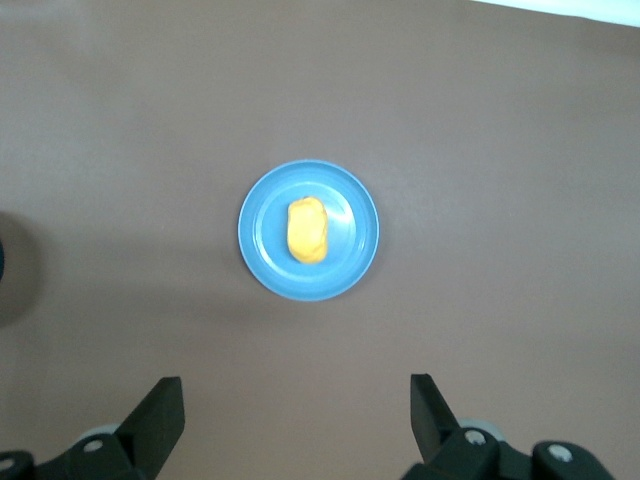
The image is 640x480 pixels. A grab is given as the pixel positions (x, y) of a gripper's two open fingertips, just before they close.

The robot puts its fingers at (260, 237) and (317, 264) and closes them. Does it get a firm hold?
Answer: No

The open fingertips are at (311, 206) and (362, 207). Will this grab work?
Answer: No

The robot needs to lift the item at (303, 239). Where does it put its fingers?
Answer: [[281, 230], [332, 230]]

